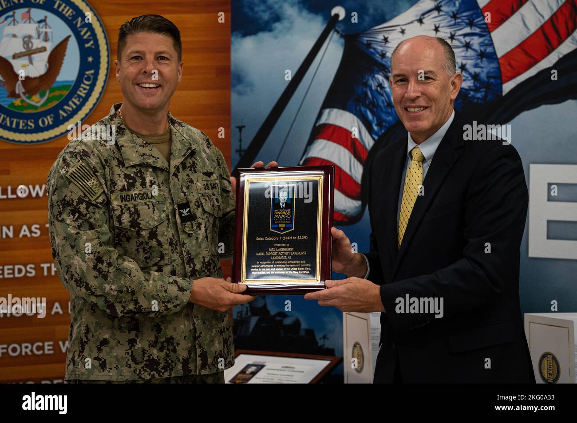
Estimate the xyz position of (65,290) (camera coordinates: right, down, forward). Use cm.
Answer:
(-170, 61, 415)

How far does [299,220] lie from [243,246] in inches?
11.6

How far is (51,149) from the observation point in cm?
413

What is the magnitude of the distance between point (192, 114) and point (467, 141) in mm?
2449

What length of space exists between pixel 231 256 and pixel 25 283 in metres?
2.12

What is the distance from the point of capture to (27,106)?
410 cm

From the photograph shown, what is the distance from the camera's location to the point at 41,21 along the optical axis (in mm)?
4074

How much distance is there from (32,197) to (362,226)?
2536 millimetres

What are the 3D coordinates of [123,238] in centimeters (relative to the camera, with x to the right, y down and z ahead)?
(-71, 12, 235)

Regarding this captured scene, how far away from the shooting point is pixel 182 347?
2369 mm

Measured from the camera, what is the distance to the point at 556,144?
159 inches

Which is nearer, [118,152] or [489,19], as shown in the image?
[118,152]

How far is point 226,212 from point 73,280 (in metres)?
0.79

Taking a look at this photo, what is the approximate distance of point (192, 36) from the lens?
4.18 meters

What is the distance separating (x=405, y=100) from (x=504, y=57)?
2073 mm

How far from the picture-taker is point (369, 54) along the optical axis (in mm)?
4133

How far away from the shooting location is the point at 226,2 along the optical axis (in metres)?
4.16

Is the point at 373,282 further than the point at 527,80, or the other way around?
the point at 527,80

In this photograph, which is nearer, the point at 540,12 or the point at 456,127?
the point at 456,127

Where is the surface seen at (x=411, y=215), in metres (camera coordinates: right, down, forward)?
(0.53, 0.02, 2.31)

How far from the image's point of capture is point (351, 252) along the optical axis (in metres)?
2.68
